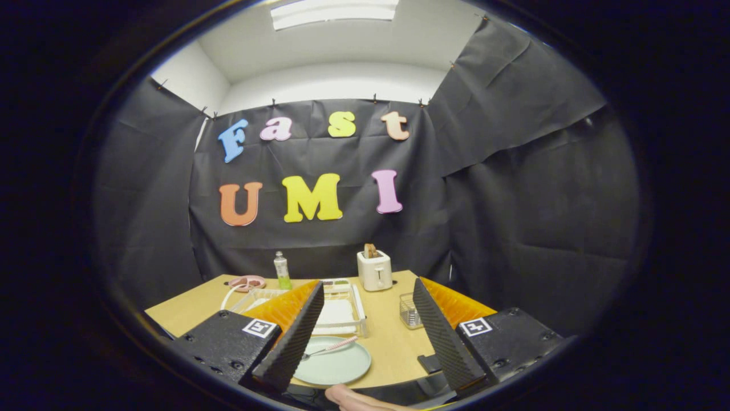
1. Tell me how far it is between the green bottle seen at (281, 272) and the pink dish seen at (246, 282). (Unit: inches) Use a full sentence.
The green bottle seen at (281, 272) and the pink dish seen at (246, 282) sit about 9.9 in from each other.
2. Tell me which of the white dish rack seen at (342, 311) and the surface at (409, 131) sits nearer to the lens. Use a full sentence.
Depth-wise, of the white dish rack seen at (342, 311) and the surface at (409, 131), the nearer is the white dish rack seen at (342, 311).
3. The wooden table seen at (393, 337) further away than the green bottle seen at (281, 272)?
no
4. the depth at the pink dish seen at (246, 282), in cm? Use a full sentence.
The pink dish seen at (246, 282) lies at roughly 70.6 cm from the camera.
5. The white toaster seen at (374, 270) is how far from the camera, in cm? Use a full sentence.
The depth of the white toaster seen at (374, 270) is 72.2 cm.
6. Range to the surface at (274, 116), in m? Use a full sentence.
The surface at (274, 116) has a depth from the camera of 1.022 m.
